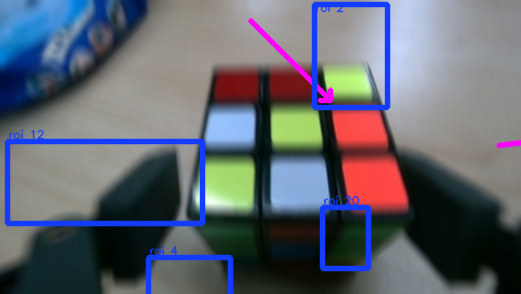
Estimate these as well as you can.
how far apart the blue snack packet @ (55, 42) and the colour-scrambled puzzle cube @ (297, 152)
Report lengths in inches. 7.5 inches
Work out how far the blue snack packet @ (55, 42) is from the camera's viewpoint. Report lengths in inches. 6.8 inches
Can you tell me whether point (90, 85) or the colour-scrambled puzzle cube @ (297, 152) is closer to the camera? the colour-scrambled puzzle cube @ (297, 152)
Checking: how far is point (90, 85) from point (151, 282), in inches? 5.6 inches
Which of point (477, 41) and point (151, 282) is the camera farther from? point (477, 41)
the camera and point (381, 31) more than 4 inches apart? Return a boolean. true
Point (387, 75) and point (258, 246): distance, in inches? 5.9 inches
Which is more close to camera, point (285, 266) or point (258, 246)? point (258, 246)
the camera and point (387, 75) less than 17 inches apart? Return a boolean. true
